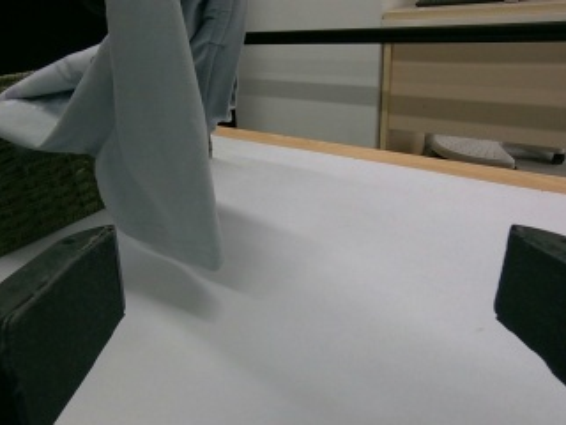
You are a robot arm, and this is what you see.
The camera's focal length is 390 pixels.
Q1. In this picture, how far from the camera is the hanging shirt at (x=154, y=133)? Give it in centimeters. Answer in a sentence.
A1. From the viewpoint of this photo, the hanging shirt at (x=154, y=133) is 23.0 cm away.

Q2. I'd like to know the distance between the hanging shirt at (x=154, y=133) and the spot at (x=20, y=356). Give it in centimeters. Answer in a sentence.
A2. The vector from the hanging shirt at (x=154, y=133) to the spot at (x=20, y=356) has a length of 18.9 cm.

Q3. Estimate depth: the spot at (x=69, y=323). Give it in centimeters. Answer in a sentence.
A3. Looking through the camera, the spot at (x=69, y=323) is about 7.1 cm away.

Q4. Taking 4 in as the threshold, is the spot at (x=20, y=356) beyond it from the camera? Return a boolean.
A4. False

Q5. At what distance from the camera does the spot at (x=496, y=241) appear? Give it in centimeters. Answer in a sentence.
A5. The camera sees the spot at (x=496, y=241) at a depth of 30.5 cm.

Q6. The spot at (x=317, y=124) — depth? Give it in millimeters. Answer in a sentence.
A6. The camera is separated from the spot at (x=317, y=124) by 1605 mm.

